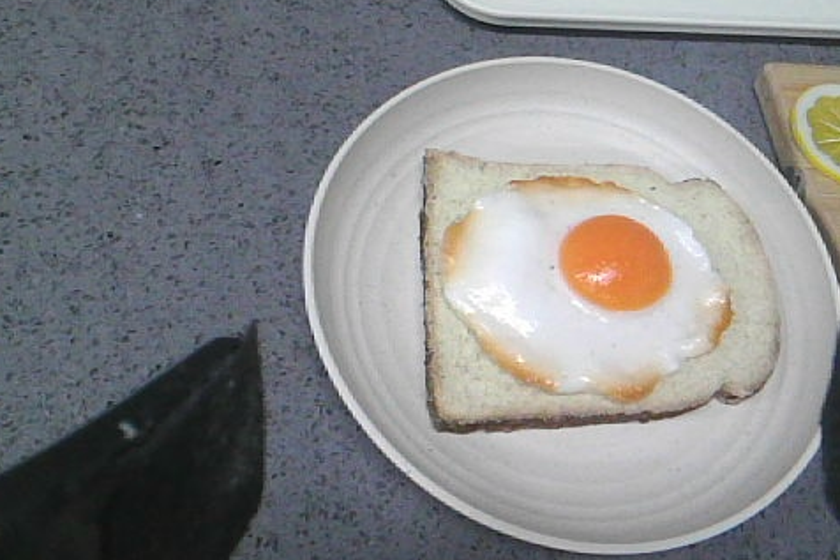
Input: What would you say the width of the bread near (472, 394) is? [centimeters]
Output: 13.4 cm
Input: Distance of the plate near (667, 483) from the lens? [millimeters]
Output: 294 mm
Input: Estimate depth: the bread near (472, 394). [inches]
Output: 11.2 in
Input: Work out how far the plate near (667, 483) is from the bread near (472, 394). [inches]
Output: 2.9 in
